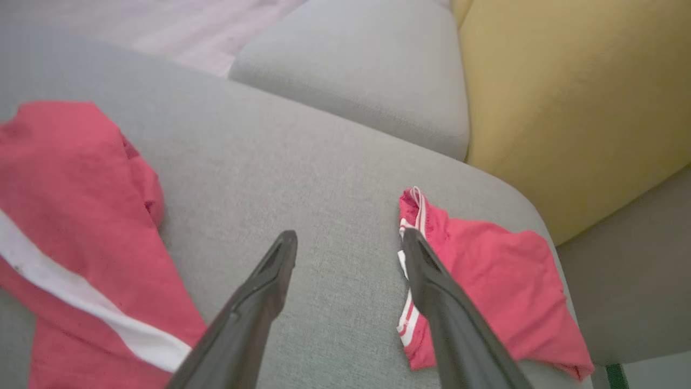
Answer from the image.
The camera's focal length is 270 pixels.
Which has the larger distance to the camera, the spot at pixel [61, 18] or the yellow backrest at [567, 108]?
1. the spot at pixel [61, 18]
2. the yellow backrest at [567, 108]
1
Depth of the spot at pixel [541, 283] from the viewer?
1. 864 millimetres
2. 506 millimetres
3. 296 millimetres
3
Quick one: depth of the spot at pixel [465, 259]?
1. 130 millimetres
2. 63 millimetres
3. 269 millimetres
3
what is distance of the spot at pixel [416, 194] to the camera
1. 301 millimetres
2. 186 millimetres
1
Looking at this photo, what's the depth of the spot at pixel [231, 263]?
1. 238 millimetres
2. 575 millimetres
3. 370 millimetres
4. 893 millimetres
1
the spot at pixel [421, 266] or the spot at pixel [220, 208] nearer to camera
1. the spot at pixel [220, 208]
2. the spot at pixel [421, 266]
2
